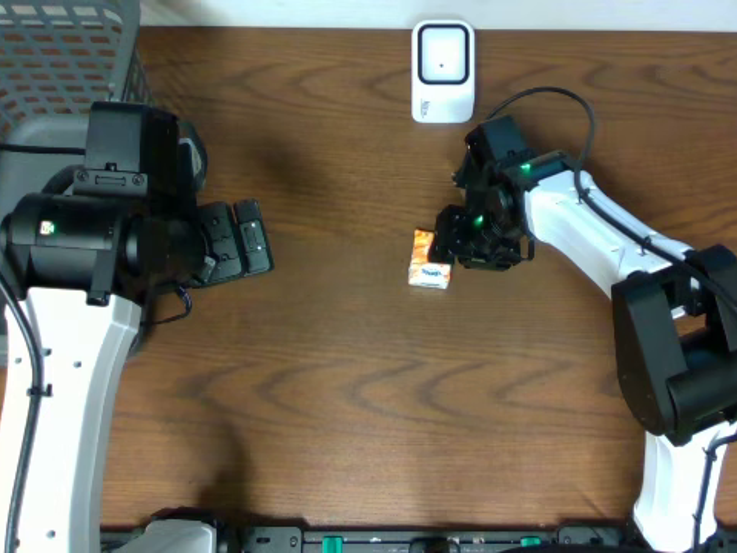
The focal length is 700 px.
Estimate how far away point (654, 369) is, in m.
0.504
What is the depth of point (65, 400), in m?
0.396
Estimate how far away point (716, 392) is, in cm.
51.5
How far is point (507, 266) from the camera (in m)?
0.878
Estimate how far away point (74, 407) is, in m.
0.397
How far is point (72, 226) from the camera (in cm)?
41.6
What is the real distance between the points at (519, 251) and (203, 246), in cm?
42.4
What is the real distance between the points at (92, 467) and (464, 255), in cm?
51.1
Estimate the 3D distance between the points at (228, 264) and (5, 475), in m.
0.249
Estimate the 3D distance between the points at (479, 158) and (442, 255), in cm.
13.2
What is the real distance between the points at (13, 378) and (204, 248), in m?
0.210
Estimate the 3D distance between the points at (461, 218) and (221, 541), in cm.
44.3
